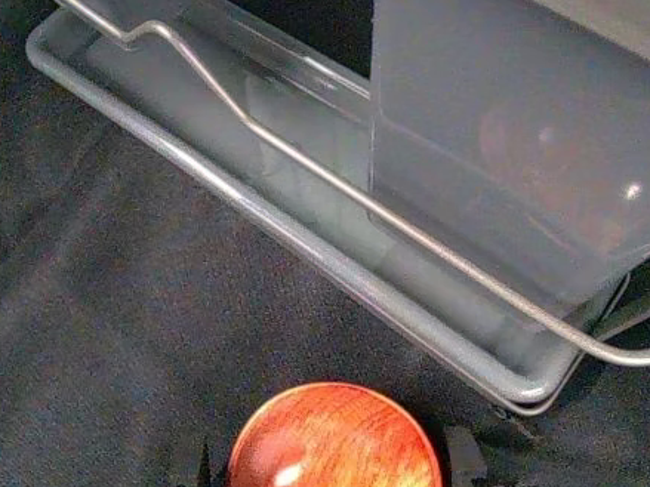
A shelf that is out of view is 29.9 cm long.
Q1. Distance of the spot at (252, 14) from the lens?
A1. ~24 centimetres

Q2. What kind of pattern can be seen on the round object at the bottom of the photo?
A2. It has a streaky, wood-grain pattern.

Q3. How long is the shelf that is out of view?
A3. The shelf is 29.9 cm long.

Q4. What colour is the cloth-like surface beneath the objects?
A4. Black or dark grey

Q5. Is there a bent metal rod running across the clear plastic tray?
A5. Yes, a bent metal rod runs across the tray.

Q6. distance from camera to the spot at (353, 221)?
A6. ~20 centimetres

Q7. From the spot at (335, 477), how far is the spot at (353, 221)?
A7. ~8 centimetres

